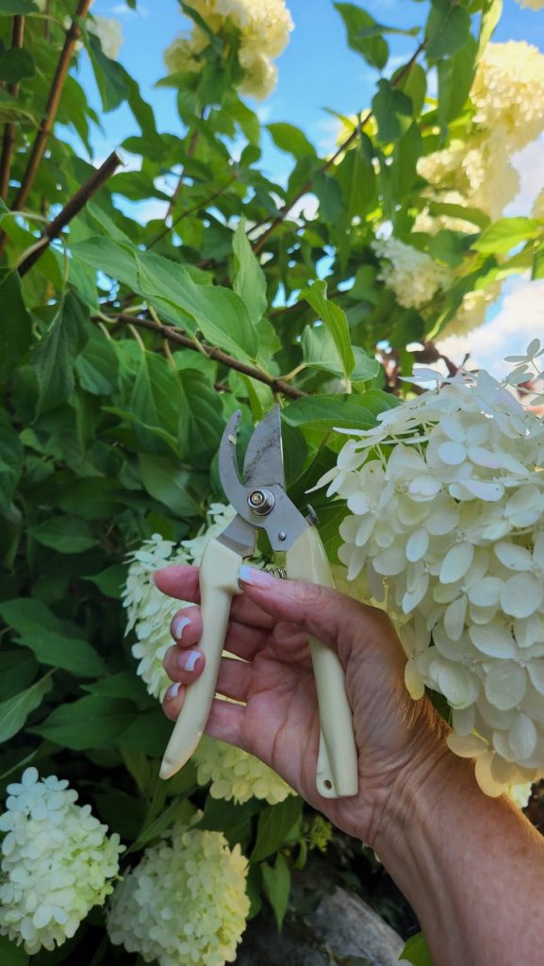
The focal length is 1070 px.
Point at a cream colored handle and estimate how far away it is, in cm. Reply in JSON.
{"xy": [326, 683], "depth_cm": 51.8}
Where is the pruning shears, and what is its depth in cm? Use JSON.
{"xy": [224, 584], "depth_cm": 53.9}
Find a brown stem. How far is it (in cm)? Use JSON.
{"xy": [328, 162], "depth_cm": 92.0}
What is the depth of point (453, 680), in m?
0.451
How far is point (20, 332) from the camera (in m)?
0.693
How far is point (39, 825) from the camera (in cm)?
66.4
